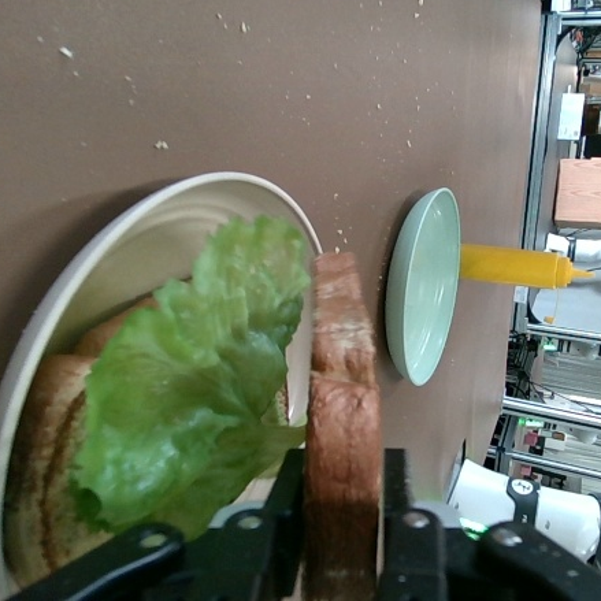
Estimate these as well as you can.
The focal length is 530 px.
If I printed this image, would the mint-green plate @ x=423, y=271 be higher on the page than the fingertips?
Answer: yes
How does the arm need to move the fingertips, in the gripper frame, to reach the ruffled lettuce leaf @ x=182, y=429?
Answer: 4.8cm to the left, 1.8cm up and 0.7cm back
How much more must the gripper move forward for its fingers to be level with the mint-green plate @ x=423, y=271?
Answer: 40.4cm
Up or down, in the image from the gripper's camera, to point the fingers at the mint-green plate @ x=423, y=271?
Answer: up
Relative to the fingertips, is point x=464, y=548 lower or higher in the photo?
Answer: lower
